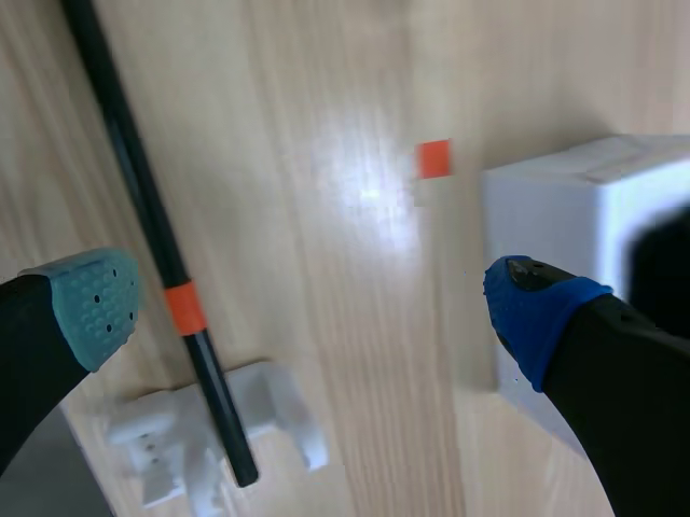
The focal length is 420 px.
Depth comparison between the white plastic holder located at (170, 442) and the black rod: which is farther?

The white plastic holder

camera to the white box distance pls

Around 0.181 m

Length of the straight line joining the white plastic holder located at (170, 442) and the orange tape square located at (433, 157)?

Around 0.187 m

